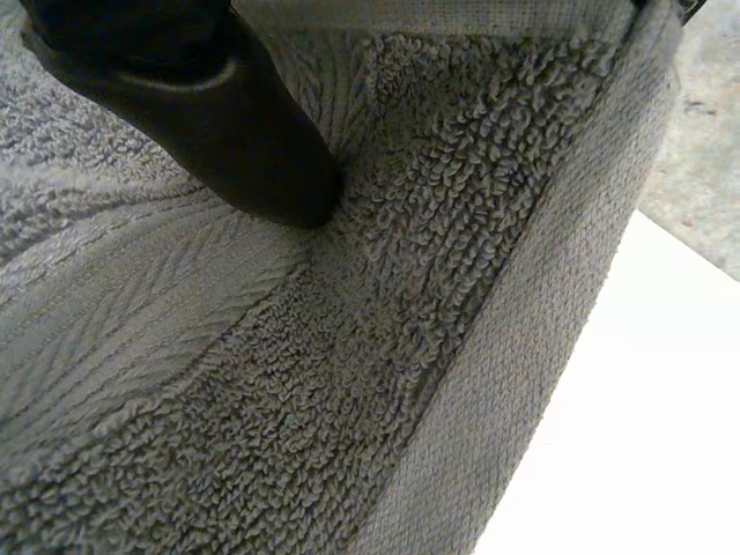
The camera is separated from point (667, 156) by 46 cm.
In camera coordinates, point (716, 54) has a depth of 41 cm.
Measured point to point, point (707, 135) and point (667, 156) are 4 cm apart.
Point (707, 135) has a depth from the camera of 44 cm.
Point (701, 143) lies at a distance from point (644, 232) of about 10 cm.
The picture puts point (644, 232) at a depth of 45 cm.
